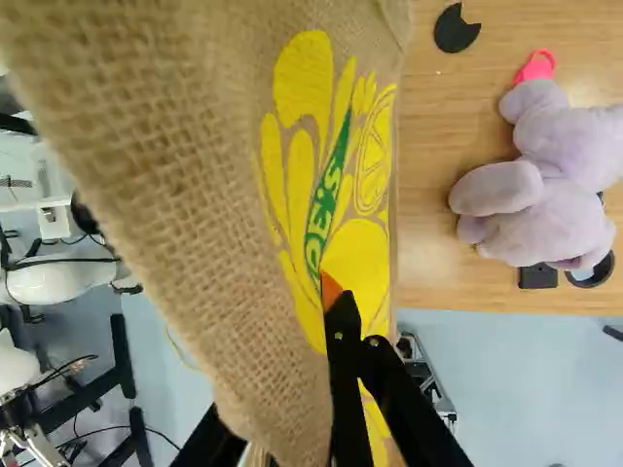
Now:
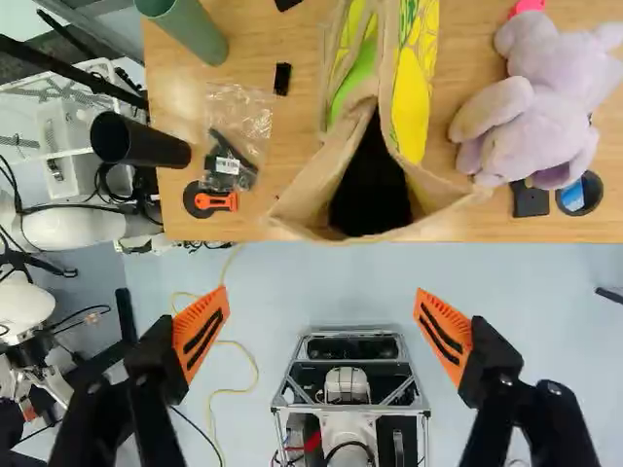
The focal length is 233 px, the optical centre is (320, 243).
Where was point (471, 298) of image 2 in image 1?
[475, 335]
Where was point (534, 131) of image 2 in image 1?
[544, 228]
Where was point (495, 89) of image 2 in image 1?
[498, 174]
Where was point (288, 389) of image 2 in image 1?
hidden
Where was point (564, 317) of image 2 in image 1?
[571, 357]
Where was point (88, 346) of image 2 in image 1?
[81, 372]
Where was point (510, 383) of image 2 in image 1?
on the gripper
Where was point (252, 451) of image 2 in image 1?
out of view
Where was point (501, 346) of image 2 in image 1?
on the gripper
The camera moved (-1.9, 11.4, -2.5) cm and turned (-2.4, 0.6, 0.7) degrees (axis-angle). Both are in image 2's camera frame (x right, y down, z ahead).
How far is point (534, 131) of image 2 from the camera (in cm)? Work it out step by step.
Same point in image 1: (544, 228)
Lens distortion: too large to triangulate
Depth by eye ~ 29.9 cm
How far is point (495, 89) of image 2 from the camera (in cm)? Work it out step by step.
Same point in image 1: (498, 174)
Lens distortion: small
Corrected for the turn = (498, 174) rotated by (2.4, -0.6, -0.7) degrees = (496, 162)
Parallax in y = 162 - 89 = 73 px
Pixels from centre = 162 - 243 = -81 px
Depth = (focal length * move down - pixels from centre * move ahead) / parallax = (233 * 11.4 - (-81) * (-2.5)) / 73 = (2656.2 - 202.5) / 73 = 2453.7 / 73 = 33.6 cm
